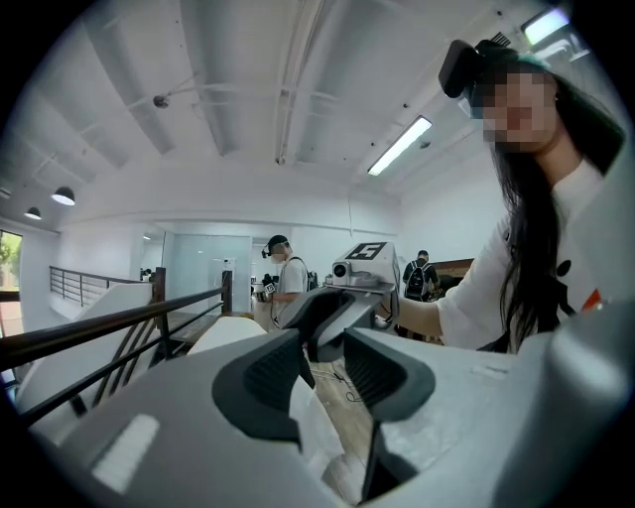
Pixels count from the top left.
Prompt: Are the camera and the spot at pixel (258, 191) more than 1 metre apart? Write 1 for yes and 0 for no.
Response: 1

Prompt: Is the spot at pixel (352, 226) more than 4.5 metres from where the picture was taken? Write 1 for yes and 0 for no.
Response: 0

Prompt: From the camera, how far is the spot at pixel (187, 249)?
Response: Approximately 3.60 metres.

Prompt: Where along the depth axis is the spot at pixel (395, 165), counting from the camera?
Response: Approximately 2.61 metres.

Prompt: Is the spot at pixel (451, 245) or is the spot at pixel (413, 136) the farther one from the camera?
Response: The spot at pixel (451, 245).

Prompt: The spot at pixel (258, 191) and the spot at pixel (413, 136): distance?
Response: Approximately 2.65 metres.

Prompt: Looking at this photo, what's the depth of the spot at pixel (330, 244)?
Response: Approximately 3.01 metres.

